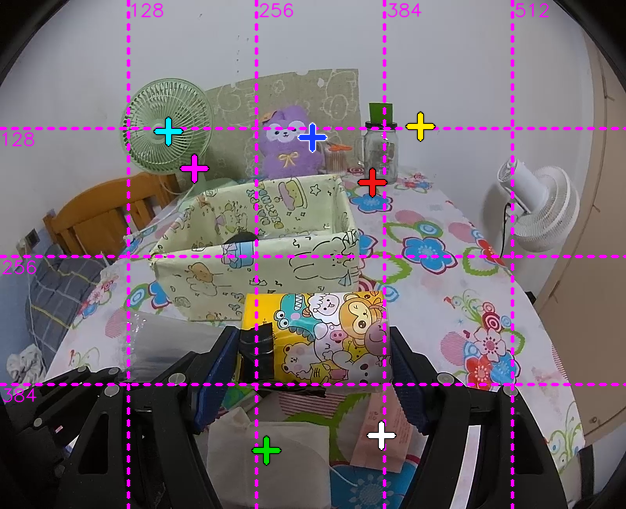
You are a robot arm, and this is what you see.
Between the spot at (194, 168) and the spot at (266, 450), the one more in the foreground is the spot at (266, 450).
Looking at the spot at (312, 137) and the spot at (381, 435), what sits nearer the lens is the spot at (381, 435).
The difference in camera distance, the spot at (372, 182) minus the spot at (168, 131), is one hundred sixty-seven millimetres.
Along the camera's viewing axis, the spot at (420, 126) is five hundred twenty-six millimetres out.
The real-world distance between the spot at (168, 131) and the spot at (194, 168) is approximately one hundred fifty millimetres.
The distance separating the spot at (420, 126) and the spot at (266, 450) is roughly seven hundred twenty-seven millimetres.
